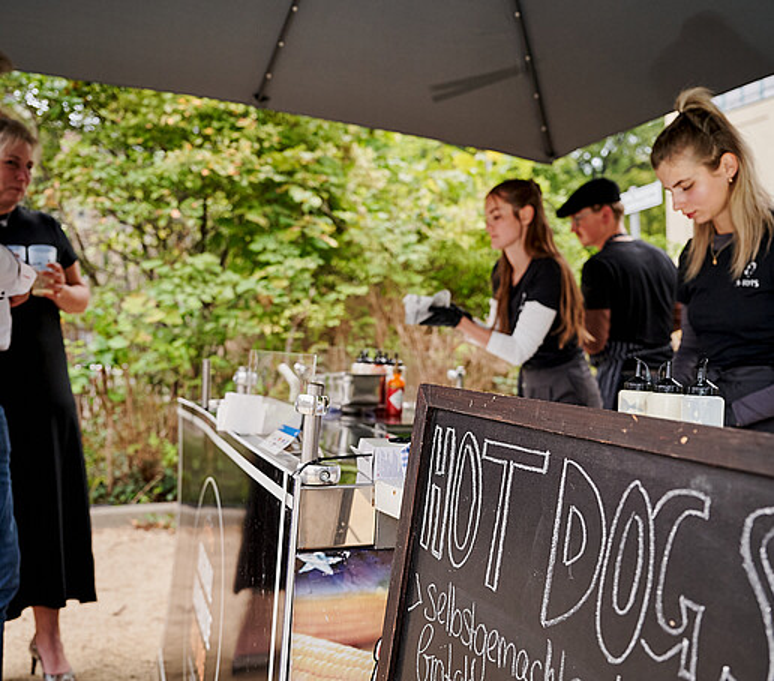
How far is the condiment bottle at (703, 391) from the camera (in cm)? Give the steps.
Opposite edges: (703, 360), (703, 425)
Physical size ≈ 10.3 cm
Size in the image = 425 − 360 = 65 px
Focal length ≈ 710 px
Depth = focal length × physical size / size in the image = 710 × 10.3 / 65 = 112.5 cm
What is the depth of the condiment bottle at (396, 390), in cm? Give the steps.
Opposite edges: (396, 358), (393, 422)
Physical size ≈ 22.6 cm
Size in the image = √((396 − 393)² + (422 − 358)²) = 64 px
Depth = focal length × physical size / size in the image = 710 × 22.6 / 64 = 250.7 cm
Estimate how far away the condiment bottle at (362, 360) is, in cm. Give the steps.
Opposite edges: (364, 348), (364, 374)
Physical size ≈ 9.5 cm
Size in the image = 374 − 348 = 26 px
Depth = focal length × physical size / size in the image = 710 × 9.5 / 26 = 259.4 cm
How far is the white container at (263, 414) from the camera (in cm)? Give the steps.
Opposite edges: (216, 411), (300, 420)
Physical size ≈ 22.8 cm
Size in the image = √((300 − 216)² + (420 − 411)²) = 84 px
Depth = focal length × physical size / size in the image = 710 × 22.8 / 84 = 192.7 cm
